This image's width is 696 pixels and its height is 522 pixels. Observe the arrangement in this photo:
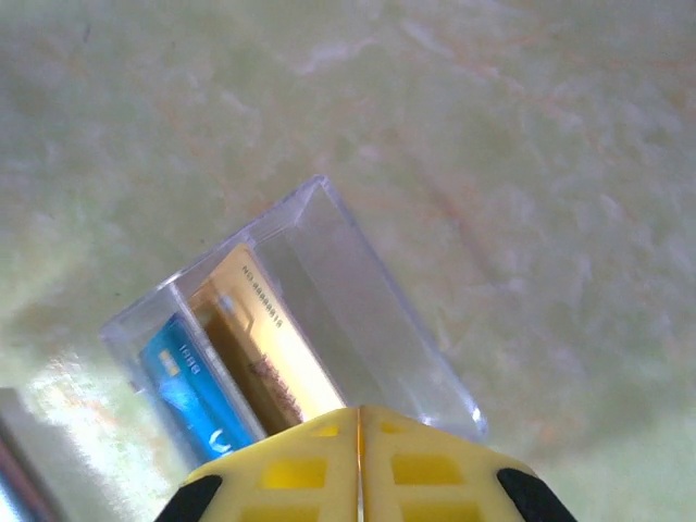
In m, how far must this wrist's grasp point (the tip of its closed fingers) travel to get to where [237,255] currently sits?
0.08

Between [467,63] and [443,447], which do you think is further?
[467,63]

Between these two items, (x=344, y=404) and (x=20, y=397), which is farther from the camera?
(x=20, y=397)

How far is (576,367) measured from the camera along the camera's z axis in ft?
0.66

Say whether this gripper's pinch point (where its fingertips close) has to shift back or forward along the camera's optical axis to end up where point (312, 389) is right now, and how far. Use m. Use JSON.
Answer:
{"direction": "forward", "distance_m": 0.055}

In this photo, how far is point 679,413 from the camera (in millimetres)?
200

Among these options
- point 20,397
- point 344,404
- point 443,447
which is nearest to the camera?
point 443,447

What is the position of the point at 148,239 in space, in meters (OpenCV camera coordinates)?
(-0.098, -0.011, 0.205)

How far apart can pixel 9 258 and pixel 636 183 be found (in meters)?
0.31

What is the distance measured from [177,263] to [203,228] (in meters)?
0.02

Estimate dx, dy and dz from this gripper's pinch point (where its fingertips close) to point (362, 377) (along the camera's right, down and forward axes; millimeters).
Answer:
(4, 18, 106)

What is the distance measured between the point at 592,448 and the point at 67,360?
251 mm

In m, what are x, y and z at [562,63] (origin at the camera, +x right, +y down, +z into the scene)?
(0.110, -0.103, 0.218)

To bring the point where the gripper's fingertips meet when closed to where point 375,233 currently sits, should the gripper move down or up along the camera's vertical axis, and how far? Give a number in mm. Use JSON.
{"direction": "up", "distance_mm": 50}

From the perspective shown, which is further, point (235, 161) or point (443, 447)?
point (235, 161)

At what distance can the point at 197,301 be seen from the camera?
17.3 centimetres

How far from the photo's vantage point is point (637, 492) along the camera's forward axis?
0.20m

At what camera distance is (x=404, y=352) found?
20.1cm

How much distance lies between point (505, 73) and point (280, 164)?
0.12 m

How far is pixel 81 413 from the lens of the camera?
195mm

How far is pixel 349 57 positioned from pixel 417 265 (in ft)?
0.37

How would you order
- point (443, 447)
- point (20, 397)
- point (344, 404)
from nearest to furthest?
point (443, 447)
point (344, 404)
point (20, 397)

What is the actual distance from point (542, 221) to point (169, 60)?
0.675 ft

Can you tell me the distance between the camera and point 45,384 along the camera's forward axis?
196mm

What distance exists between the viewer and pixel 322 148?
211mm

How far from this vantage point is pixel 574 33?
0.22m

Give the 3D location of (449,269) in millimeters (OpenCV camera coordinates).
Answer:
(48, 4, 206)
